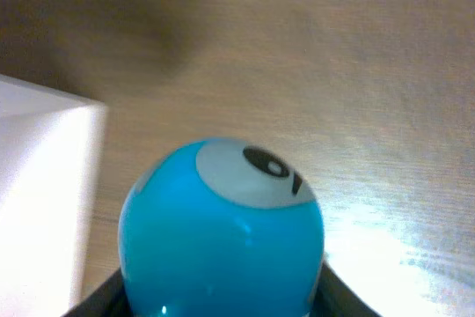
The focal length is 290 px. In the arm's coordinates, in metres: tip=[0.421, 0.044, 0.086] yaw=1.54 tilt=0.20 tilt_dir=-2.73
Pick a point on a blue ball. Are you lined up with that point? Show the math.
Blue ball: at (222, 233)
Where the gripper would land: (228, 175)
Offset right in the image ≈ 0.004 m
Offset up in the image ≈ 0.025 m, ignoring height (the point only appears below the landing spot because of the viewpoint)
Image right, in the arm's axes = (cos(yaw), sin(yaw)) = (cos(1.54), sin(1.54)) = (0.031, 1.000)
Image up, in the arm's axes = (-sin(yaw), cos(yaw)) = (-1.000, 0.031)
Move = offset right · image right + offset up · image up = 0.004 · (0.031, 1.000) + 0.025 · (-1.000, 0.031) = (-0.025, 0.005) m
Goal = tip + move = (0.421, 0.044) + (-0.025, 0.005) = (0.396, 0.049) m
Length of the move = √((-0.025)² + 0.005²) = 0.025 m
Lined up (within 0.02 m)? 0.025 ≥ 0.02, so no
